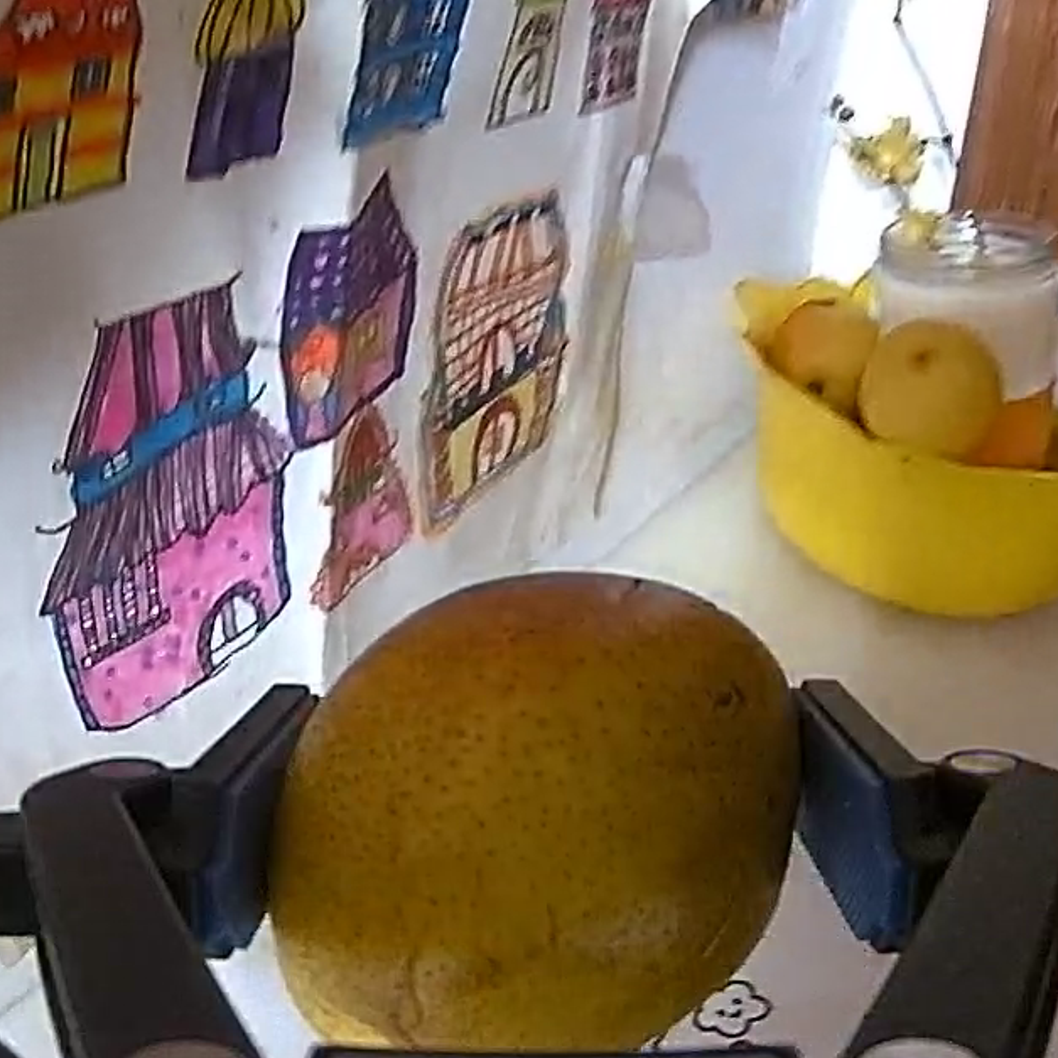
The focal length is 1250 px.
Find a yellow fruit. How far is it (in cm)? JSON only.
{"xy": [535, 810], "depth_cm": 10.3}
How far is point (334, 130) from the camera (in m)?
0.302
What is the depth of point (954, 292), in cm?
48.4
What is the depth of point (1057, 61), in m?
0.574
